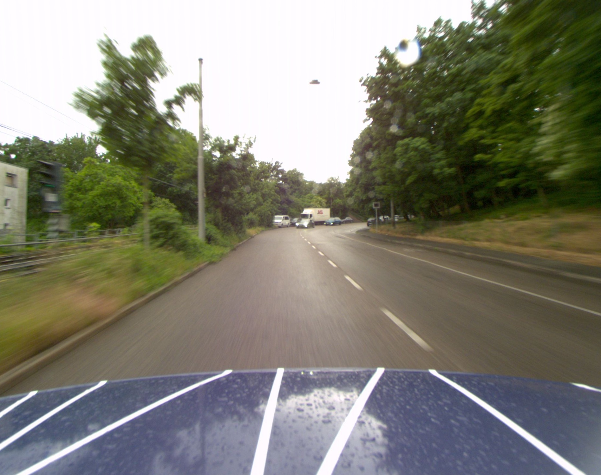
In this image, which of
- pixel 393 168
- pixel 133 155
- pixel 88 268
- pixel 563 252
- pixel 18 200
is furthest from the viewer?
pixel 18 200

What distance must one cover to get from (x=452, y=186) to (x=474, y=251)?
625cm

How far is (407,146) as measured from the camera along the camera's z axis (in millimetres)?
17303

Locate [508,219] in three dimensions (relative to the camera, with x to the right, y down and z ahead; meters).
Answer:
(11.39, -1.06, 17.20)

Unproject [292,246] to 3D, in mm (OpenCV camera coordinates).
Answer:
(-585, 490, 17849)

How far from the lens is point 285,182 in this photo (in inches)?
2522

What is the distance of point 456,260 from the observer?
12.2m

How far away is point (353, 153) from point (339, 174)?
49.4 m

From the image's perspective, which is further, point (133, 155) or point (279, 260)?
point (279, 260)

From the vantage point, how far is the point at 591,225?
11.3 meters

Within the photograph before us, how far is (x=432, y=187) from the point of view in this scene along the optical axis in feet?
63.9

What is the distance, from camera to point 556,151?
951cm

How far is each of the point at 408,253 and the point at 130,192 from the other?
37.2 m

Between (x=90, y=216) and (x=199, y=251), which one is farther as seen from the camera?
(x=90, y=216)

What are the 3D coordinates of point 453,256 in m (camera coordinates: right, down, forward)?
(6.52, 0.78, 13.37)

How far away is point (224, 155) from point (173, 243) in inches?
344

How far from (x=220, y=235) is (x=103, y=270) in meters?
10.2

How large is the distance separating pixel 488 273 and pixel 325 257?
5676 mm

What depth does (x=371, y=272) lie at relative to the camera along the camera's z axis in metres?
9.37

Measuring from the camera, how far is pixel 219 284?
7.76 m

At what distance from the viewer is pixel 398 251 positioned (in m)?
15.4

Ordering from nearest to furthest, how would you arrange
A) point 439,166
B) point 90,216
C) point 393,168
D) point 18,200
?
point 439,166, point 393,168, point 18,200, point 90,216

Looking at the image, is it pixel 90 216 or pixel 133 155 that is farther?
pixel 90 216
